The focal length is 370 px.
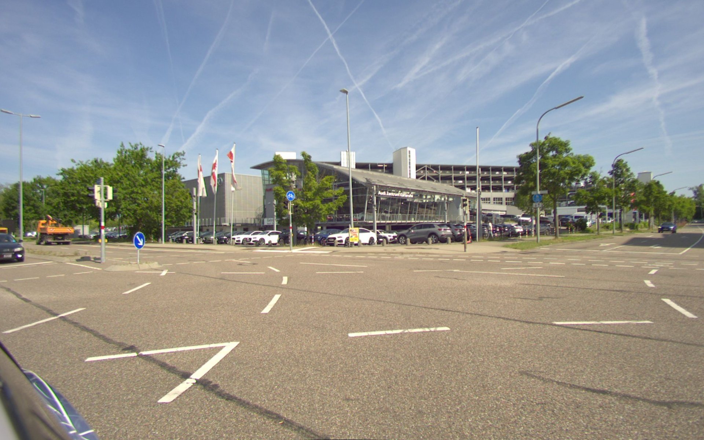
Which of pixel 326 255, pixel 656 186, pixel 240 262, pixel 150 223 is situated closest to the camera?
pixel 240 262

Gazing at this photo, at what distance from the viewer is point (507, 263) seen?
1386 cm

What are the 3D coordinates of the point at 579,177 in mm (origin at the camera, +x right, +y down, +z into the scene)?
(16005, -2750, 25188)

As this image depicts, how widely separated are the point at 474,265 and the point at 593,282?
4.65 meters

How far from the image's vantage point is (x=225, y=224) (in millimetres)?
66912

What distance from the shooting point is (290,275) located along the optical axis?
10.9m

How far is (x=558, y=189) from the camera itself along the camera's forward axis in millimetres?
27154

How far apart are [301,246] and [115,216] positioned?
35326mm

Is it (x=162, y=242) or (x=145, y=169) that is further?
(x=145, y=169)

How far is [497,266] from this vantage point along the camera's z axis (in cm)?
1261

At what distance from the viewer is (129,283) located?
978cm

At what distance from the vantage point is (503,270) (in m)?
11.6

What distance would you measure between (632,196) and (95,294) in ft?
173

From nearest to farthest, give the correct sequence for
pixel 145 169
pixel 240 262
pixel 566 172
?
pixel 240 262
pixel 566 172
pixel 145 169

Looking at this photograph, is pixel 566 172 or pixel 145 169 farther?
pixel 145 169

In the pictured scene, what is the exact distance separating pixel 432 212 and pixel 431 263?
46216 millimetres

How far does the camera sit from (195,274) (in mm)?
11482

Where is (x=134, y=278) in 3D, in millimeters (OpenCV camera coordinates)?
(-6173, 1687, 10668)

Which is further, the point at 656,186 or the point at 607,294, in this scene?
the point at 656,186

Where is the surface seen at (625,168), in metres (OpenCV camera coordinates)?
(33.95, -5.98, 44.49)

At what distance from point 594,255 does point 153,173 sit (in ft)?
162

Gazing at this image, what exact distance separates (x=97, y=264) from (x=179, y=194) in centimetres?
2831

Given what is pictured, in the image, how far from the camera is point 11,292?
348 inches
